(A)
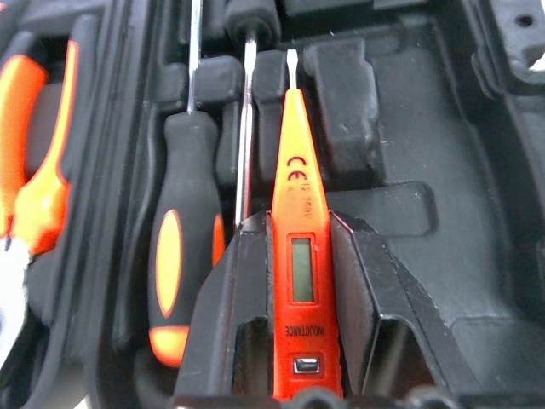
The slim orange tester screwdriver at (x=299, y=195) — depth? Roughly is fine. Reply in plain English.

The slim orange tester screwdriver at (x=299, y=195) lies at roughly 9 cm from the camera.

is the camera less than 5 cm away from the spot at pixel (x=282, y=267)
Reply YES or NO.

NO

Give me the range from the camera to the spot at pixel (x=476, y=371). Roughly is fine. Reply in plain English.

The distance from the camera to the spot at pixel (x=476, y=371) is 9 cm.

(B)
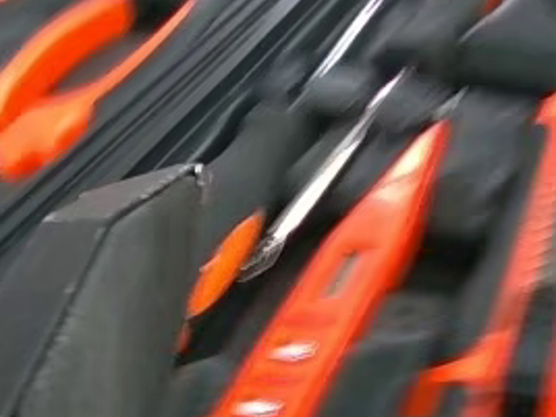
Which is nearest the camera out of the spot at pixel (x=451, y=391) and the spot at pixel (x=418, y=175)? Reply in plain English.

Of the two, the spot at pixel (x=451, y=391) and the spot at pixel (x=418, y=175), the one nearest the camera is the spot at pixel (x=451, y=391).

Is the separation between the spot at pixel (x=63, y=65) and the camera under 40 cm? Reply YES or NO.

YES

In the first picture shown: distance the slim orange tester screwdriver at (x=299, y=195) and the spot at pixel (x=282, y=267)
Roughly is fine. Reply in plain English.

The straight-line distance between the slim orange tester screwdriver at (x=299, y=195) and the spot at pixel (x=282, y=267) is 2 cm.

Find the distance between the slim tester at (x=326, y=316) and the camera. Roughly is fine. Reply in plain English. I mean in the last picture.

The camera is separated from the slim tester at (x=326, y=316) by 17 cm.

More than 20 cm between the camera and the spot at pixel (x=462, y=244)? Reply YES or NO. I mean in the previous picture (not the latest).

NO

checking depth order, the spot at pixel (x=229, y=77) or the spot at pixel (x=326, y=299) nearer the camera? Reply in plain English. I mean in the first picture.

For the spot at pixel (x=229, y=77) versus the spot at pixel (x=326, y=299), closer to the camera is the spot at pixel (x=326, y=299).

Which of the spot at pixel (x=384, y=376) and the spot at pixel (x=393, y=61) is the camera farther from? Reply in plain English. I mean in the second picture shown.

Of the spot at pixel (x=384, y=376) and the spot at pixel (x=393, y=61), the one with the larger depth is the spot at pixel (x=393, y=61).

